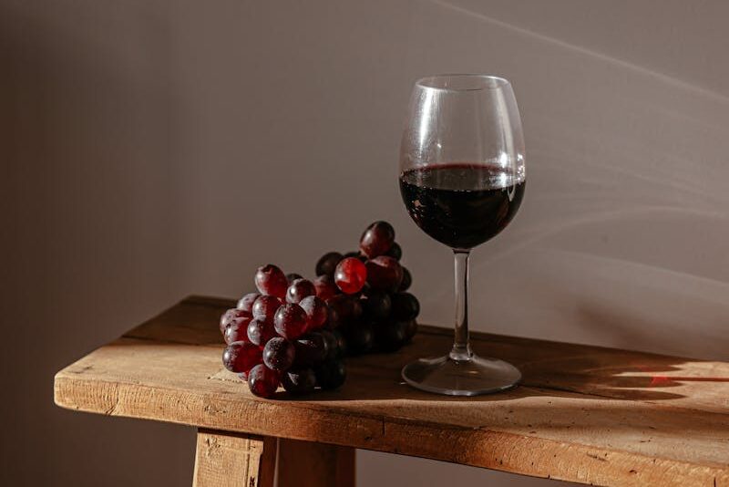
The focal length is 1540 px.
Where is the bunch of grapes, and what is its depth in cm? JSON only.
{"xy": [320, 318], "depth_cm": 93.6}
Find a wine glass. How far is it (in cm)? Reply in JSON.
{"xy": [463, 201], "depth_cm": 90.3}
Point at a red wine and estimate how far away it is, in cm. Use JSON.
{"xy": [462, 201], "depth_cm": 90.3}
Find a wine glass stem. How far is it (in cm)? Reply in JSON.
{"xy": [461, 307], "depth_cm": 95.9}
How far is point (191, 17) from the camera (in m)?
1.198
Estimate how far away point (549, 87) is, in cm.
109.2
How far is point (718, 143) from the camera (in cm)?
105.7
